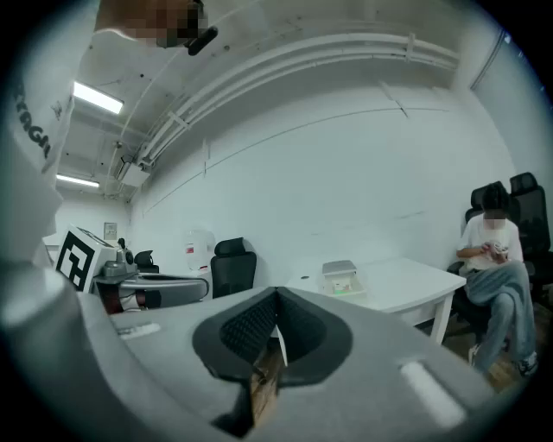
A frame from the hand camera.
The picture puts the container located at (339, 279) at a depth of 0.653m.
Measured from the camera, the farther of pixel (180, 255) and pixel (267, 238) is pixel (180, 255).
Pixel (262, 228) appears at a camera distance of 1.207m.
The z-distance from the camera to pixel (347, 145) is 1.010m.
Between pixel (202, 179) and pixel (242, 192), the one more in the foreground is pixel (242, 192).
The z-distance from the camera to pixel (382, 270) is 0.812m.
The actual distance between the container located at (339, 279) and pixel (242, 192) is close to 1.157m.
